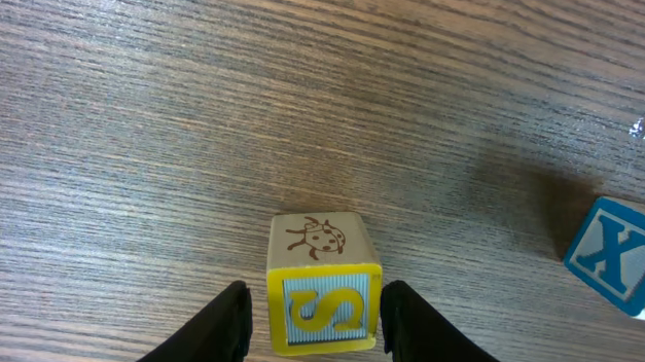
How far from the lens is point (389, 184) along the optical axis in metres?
0.11

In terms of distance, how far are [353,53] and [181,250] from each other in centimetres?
8.5

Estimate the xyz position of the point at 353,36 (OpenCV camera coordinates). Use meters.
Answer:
(0.009, -0.041, 0.096)

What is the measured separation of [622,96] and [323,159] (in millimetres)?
100

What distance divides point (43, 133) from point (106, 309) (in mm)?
64

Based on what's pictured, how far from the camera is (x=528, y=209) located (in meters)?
0.12

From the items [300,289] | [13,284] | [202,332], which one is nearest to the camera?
[202,332]

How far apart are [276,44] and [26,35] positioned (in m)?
0.07

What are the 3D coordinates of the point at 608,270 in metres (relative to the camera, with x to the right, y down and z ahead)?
(0.097, 0.031, 0.112)

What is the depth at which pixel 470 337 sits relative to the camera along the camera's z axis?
13.8 centimetres

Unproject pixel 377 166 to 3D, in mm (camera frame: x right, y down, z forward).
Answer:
(18, -5, 109)

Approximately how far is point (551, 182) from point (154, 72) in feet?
0.44

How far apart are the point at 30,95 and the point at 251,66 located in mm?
63

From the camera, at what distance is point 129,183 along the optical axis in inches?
4.12

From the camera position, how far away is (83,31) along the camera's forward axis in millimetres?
89

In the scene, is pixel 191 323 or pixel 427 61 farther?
pixel 427 61

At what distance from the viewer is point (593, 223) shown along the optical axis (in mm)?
120

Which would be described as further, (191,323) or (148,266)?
(148,266)

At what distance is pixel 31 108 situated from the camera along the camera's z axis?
9.5cm

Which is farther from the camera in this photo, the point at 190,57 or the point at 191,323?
the point at 190,57

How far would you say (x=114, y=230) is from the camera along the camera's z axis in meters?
0.11

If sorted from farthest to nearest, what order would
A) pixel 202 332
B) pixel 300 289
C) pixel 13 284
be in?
pixel 13 284, pixel 300 289, pixel 202 332

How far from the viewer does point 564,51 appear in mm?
102
